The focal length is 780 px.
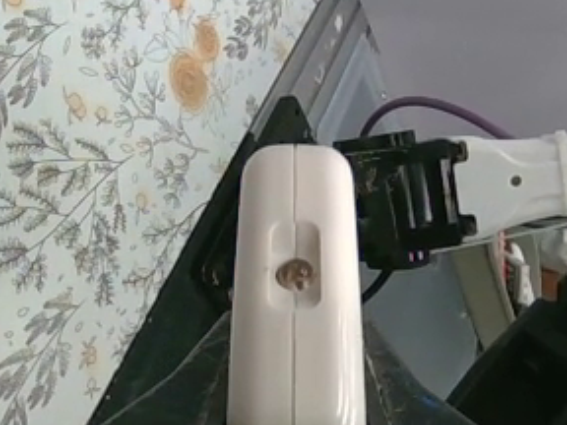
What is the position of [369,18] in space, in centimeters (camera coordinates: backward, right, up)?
(-76.2, 8.5, 19.0)

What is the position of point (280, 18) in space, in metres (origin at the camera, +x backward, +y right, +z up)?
(-0.621, -0.002, 0.154)

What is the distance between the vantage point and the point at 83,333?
395 millimetres

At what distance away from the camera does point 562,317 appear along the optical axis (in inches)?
7.18

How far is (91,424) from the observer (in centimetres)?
39.2

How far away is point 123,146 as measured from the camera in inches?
17.25

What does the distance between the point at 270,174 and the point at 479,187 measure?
37.6cm

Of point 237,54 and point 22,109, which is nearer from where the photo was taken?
point 22,109

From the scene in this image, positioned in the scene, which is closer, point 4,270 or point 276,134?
point 4,270

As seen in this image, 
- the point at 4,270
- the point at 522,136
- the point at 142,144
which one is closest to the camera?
the point at 4,270

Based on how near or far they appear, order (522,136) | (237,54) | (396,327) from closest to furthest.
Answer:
1. (237,54)
2. (396,327)
3. (522,136)

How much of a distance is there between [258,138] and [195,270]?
13.0 cm

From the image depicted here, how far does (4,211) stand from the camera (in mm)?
360

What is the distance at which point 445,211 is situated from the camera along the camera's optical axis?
1.530ft

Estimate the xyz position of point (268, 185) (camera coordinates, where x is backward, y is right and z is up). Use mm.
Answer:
(-109, -2, 4)

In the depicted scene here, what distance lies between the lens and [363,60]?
766 mm

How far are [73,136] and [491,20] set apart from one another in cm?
46.1

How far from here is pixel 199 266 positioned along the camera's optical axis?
48.6 cm

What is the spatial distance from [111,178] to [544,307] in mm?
292

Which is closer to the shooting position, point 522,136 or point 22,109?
point 22,109

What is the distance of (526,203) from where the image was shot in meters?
0.46

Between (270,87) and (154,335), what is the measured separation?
0.24m

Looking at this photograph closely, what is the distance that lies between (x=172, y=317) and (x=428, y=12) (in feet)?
1.39
